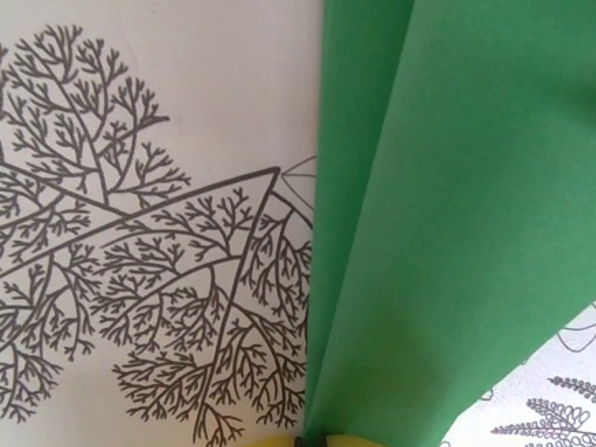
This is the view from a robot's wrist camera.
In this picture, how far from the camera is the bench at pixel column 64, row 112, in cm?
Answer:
7.8 cm.
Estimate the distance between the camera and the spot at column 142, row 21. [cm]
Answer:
7.6 cm or so.
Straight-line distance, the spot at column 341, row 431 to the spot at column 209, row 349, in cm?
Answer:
Best guess: 2.7 cm.
